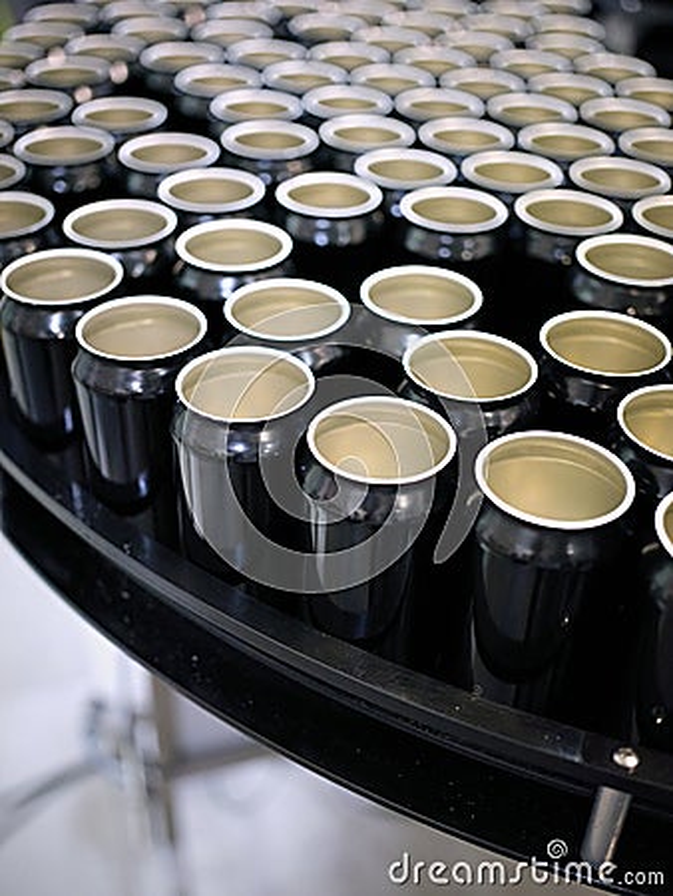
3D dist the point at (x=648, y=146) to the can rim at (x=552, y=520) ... 32cm
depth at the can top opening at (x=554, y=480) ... 59cm
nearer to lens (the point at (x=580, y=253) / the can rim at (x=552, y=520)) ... the can rim at (x=552, y=520)
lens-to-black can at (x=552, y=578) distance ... 54cm
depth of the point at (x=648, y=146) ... 80cm
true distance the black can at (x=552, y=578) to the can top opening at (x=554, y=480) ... 6cm
